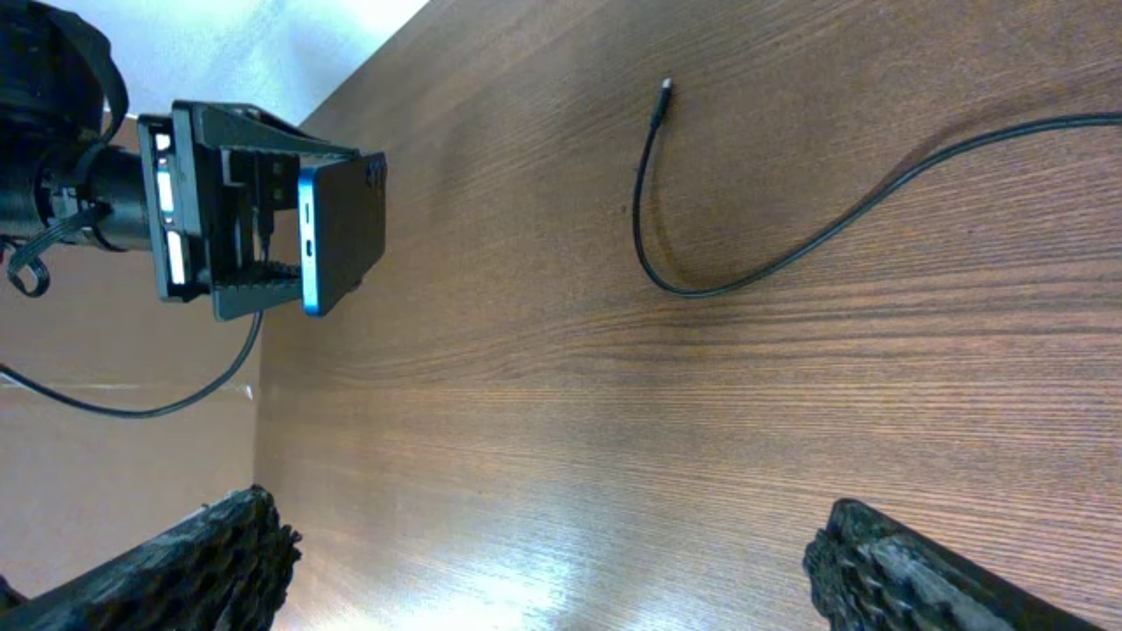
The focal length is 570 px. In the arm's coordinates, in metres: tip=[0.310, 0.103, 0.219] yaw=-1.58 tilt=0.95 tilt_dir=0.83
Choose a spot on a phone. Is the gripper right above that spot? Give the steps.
Phone: at (340, 186)
Where the gripper would land: (927, 446)
Gap right in the image ≈ -0.216 m
Gap up in the image ≈ 0.130 m
Image right, in the arm's axes = (cos(yaw), sin(yaw)) = (cos(-1.58), sin(-1.58)) = (-0.009, -1.000)
Image up, in the arm's axes = (-sin(yaw), cos(yaw)) = (1.000, -0.009)
Move = gap right * image right + gap up * image up = -0.216 * (-0.009, -1.000) + 0.130 * (1.000, -0.009) = (0.132, 0.215) m
New position = tip + move = (0.310, 0.103) + (0.132, 0.215) = (0.442, 0.318) m
Distance to move = sqrt(0.132^2 + 0.215^2) = 0.252 m
Lined up (within 0.02 m)? 0.252 >= 0.02, so no
